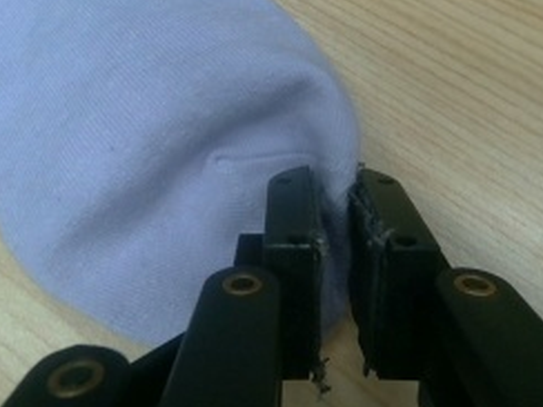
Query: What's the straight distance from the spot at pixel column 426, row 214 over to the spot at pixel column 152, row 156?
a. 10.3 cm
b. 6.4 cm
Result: b. 6.4 cm
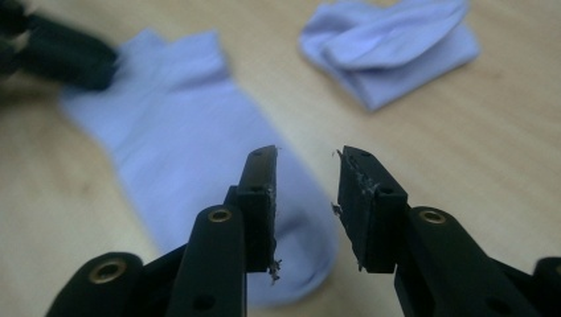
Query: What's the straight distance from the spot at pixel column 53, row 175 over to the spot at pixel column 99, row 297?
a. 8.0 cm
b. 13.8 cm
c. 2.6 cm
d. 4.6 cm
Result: b. 13.8 cm
